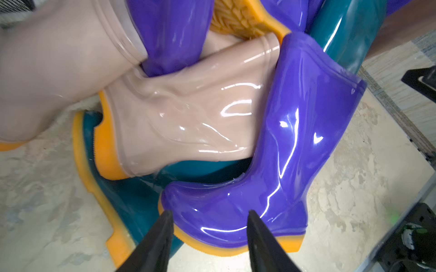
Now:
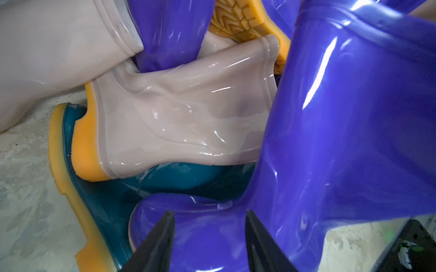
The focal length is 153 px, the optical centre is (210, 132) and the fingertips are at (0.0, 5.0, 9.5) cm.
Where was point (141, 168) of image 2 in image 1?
[156, 167]
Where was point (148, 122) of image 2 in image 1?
[159, 125]
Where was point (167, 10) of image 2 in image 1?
[168, 21]
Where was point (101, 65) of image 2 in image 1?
[110, 75]
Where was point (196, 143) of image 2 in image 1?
[203, 142]
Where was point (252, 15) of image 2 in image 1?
[251, 16]
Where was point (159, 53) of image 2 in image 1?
[163, 58]
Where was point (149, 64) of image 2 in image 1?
[155, 68]
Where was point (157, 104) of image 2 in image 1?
[166, 107]
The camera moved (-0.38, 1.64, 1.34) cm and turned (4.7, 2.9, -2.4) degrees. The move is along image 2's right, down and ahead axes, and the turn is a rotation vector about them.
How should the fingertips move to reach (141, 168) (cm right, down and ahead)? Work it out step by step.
In image 1: (156, 167)
Lens distortion: small
Corrected for the turn = (156, 167) rotated by (-4.7, -2.9, 2.4) degrees = (144, 179)
Parallax in y = 179 - 168 = 11 px
Pixels from centre = 179 - 132 = 47 px
Depth = (focal length * move down - pixels from centre * move ahead) / parallax = (153 * 1.64 - 47 * 1.34) / 11 = (250.92 - 62.98) / 11 = 187.94 / 11 = 17.1 cm
Right of the camera = (x - centre x) * depth / focal length = (141 - 210) * 17.1 / 153 = -7.7 cm
Down from the camera = (y - centre y) * depth / focal length = (168 - 132) * 17.1 / 153 = 4.0 cm
From the fingertips = (right, down, depth) - fingertips = (-7.7, 4.0, 17.1) - (0.0, 5.0, 9.5) = (-7.7, -1.0, 7.6) cm
Is that point where the fingertips would close? no
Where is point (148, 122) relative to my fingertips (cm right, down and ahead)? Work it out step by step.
In image 1: (159, 125)
Lens distortion: small
Corrected for the turn = (159, 125) rotated by (-4.7, -2.9, 2.4) degrees = (150, 135)
Parallax in y = 135 - 122 = 13 px
Pixels from centre = 135 - 132 = 3 px
Depth = (focal length * move down - pixels from centre * move ahead) / parallax = (153 * 1.64 - 3 * 1.34) / 13 = (250.92 - 4.02) / 13 = 246.9 / 13 = 19.0 cm
Right of the camera = (x - centre x) * depth / focal length = (148 - 210) * 19.0 / 153 = -7.7 cm
Down from the camera = (y - centre y) * depth / focal length = (122 - 132) * 19.0 / 153 = -1.2 cm
From the fingertips = (right, down, depth) - fingertips = (-7.7, -1.2, 19.0) - (0.0, 5.0, 9.5) = (-7.7, -6.2, 9.5) cm
Is that point where the fingertips would close? no
